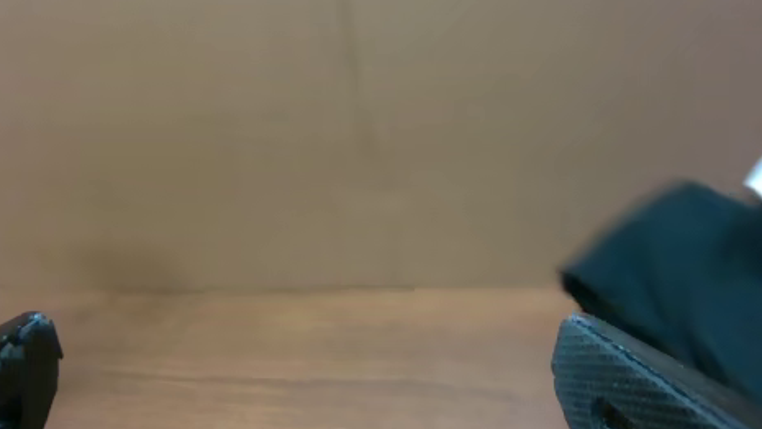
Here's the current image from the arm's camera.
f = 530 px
Operator: How far are the tips of the gripper jaws from the black fabric @ (705, 277) in cm?
Robot: about 31.2 centimetres
